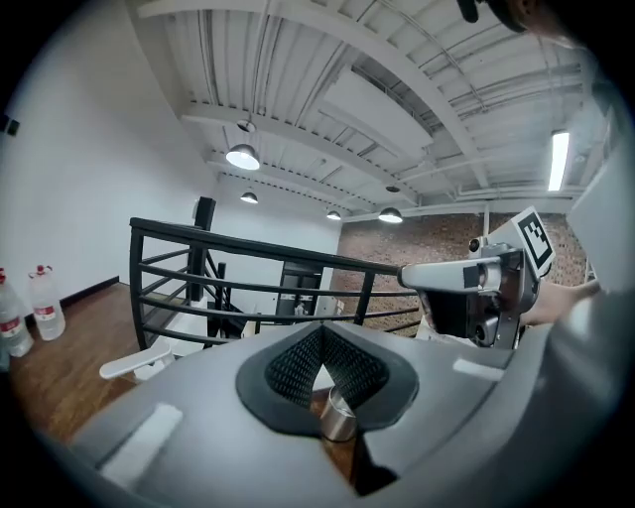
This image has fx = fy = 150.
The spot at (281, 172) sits 4.016 m from the camera.
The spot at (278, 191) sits 5.691 m from the camera.
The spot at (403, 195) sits 3.504 m from the camera.
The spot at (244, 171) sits 4.255 m from the camera.
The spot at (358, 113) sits 1.402 m from the camera.
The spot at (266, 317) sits 0.772 m from the camera.
